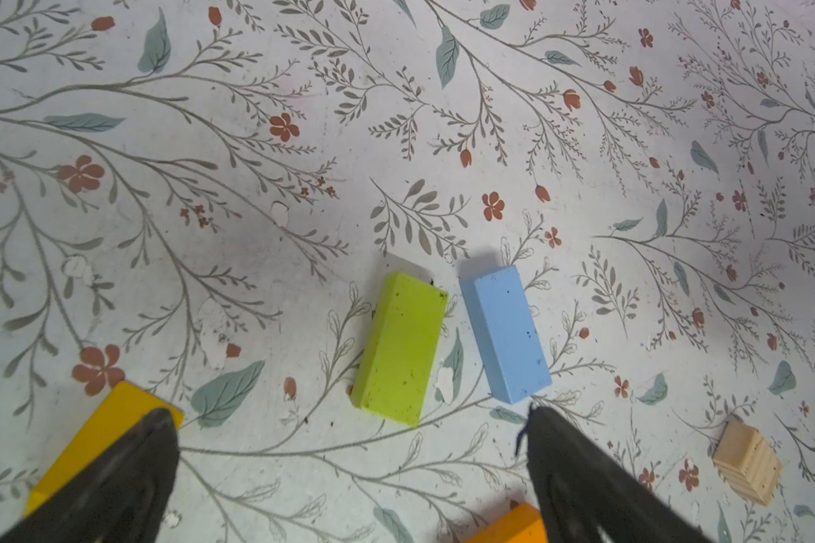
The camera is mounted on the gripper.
The blue block at (495, 299) doesn't move. Which direction in the frame, up or down, does the yellow block at (127, 403) have to travel to reach it? up
Name the horizontal direction in the image that the tan cube at (746, 461) should be moved to align with the gripper. left
Compared with the yellow block at (127, 403), is the tan cube at (746, 461) closer to the camera or farther from it? farther
If the green block at (389, 392) stays put, which way does the tan cube at (746, 461) go to reach it, right or left? left
Taking the tan cube at (746, 461) as reference, does the yellow block at (127, 403) lie to the right or left of it in the picture? left
is the blue block at (495, 299) down or up from the green block at (389, 392) in the photo? one word answer up
To reach the blue block at (495, 299), does the tan cube at (746, 461) need to go left or right, judging by the image? left
Would the fingertips go beyond being level with the blue block at (495, 299) if the gripper moved 55 mm the way it points? Write 1 for yes and 0 for no. 0
